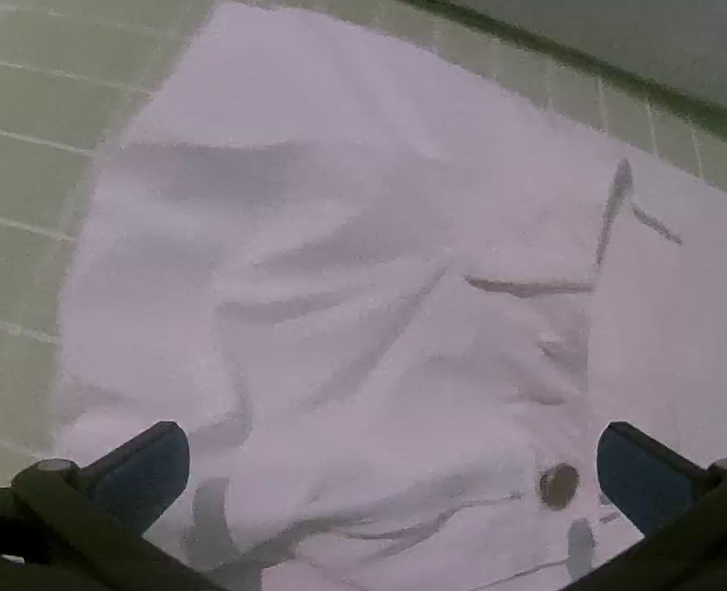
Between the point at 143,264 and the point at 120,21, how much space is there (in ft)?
0.528

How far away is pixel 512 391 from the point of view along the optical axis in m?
0.216

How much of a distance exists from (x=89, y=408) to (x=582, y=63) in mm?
308

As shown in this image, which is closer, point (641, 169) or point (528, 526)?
point (528, 526)

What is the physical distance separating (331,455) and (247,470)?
0.027m

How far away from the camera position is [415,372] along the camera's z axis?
21.1 cm

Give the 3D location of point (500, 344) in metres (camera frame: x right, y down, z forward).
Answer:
(0.049, 0.018, 0.215)

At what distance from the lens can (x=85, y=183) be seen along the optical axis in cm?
23.6

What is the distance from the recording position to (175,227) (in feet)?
0.670

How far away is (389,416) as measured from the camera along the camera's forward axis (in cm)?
20.3

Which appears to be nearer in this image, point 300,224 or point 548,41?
point 300,224

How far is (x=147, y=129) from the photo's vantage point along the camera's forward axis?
0.205 m

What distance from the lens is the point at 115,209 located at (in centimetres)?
20.1

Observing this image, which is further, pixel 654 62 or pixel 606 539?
pixel 654 62

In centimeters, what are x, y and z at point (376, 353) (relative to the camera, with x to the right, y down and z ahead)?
(0.5, 2.0, 21.1)

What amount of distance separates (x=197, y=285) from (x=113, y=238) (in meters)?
0.034

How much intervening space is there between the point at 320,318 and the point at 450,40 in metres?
0.189

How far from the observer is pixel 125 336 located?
0.192m

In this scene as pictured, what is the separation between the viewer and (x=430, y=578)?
180 millimetres

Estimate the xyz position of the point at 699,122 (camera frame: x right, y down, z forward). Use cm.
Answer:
(20.8, -10.6, 32.9)

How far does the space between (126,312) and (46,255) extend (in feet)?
0.181
